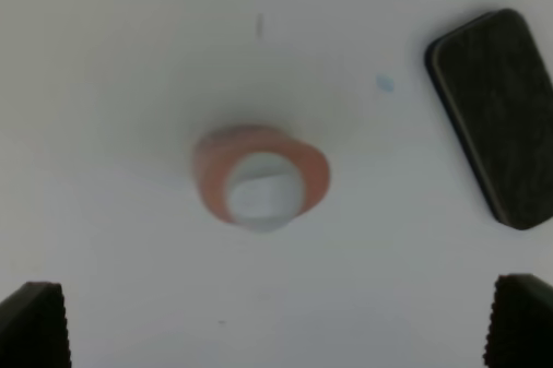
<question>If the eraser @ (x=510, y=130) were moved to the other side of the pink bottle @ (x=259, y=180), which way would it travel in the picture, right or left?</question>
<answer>Left</answer>
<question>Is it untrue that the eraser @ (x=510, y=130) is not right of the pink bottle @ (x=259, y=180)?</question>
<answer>Yes</answer>
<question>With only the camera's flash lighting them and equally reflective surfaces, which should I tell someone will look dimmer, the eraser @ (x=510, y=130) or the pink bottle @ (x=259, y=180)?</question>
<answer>The eraser</answer>
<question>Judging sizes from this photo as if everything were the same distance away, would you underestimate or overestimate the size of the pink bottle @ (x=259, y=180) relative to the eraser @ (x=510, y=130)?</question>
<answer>Overestimate</answer>
